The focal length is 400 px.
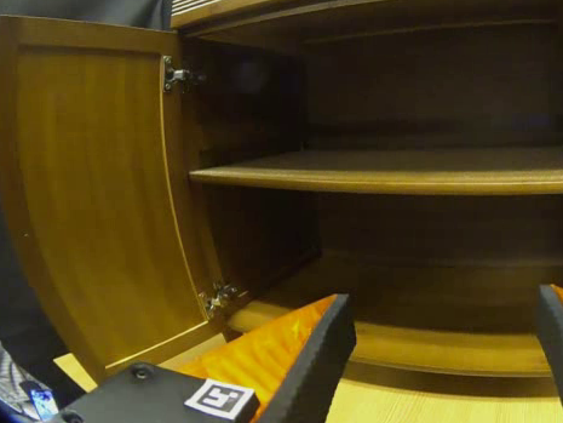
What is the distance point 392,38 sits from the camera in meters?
0.70

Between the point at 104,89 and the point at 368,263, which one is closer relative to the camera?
the point at 104,89

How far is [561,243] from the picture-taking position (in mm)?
644

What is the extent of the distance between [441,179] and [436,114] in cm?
38.6

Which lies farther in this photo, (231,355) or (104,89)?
(104,89)

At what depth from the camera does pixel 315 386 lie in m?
0.11

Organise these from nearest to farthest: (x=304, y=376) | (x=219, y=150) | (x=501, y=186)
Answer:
(x=304, y=376), (x=501, y=186), (x=219, y=150)

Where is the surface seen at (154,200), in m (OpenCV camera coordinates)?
(-0.201, -0.009, 0.587)

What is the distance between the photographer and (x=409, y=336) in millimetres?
586

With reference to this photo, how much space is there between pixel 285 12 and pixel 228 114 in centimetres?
27.8

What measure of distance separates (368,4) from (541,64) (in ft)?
1.40

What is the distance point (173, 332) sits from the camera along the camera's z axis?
24.37 inches

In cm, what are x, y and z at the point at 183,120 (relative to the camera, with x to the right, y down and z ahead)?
(-16.7, -15.3, 60.9)

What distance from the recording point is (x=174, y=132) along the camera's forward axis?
598 millimetres

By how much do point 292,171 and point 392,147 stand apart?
1.041ft

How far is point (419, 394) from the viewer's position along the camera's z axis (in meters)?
0.54

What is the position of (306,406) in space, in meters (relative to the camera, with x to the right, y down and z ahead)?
(0.001, 0.064, 0.101)

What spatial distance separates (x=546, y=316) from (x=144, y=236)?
1.818 feet

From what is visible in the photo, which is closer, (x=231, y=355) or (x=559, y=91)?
(x=231, y=355)

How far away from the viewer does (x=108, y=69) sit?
0.48 meters

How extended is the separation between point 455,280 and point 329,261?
30.7cm

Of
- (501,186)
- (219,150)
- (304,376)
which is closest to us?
(304,376)

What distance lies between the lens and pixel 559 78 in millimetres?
538
